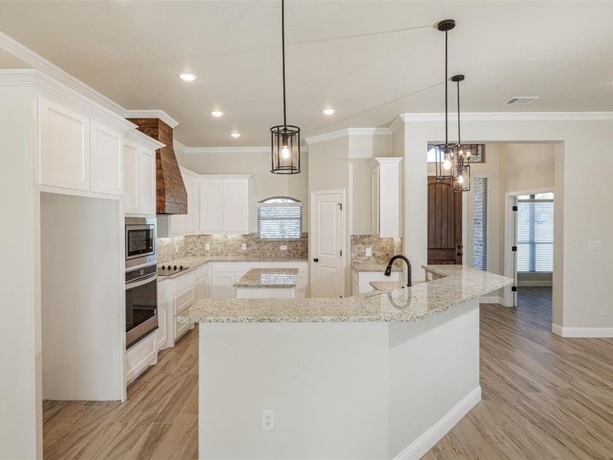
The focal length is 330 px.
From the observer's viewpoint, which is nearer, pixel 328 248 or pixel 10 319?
pixel 10 319

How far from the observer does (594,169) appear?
448cm

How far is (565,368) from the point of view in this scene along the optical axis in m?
3.55

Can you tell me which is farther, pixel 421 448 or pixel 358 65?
pixel 358 65

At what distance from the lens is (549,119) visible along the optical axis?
4.46 metres

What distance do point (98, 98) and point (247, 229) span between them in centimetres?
303

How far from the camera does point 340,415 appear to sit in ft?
6.25

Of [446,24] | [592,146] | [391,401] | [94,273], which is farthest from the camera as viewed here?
[592,146]

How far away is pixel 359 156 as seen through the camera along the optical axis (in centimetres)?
516

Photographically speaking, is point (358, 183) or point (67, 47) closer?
point (67, 47)

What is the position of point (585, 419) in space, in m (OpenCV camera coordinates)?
(2.21, 1.50, 2.63)

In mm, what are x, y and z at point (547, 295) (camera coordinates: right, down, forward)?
(5196, 1414, 7150)

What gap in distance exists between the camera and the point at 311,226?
568cm

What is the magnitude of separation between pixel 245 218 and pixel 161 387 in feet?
10.9

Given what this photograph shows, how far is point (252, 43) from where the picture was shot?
2690mm

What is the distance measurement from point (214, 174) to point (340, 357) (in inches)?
203

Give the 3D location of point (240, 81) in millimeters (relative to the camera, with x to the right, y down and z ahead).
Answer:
(-688, -1536, 3408)

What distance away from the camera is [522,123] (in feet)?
14.7

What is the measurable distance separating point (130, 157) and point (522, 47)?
366 centimetres

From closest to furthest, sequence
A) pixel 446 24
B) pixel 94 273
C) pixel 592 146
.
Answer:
1. pixel 446 24
2. pixel 94 273
3. pixel 592 146

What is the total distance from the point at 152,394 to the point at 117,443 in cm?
70

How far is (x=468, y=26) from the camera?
2.47 meters

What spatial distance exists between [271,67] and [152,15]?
1.10 meters
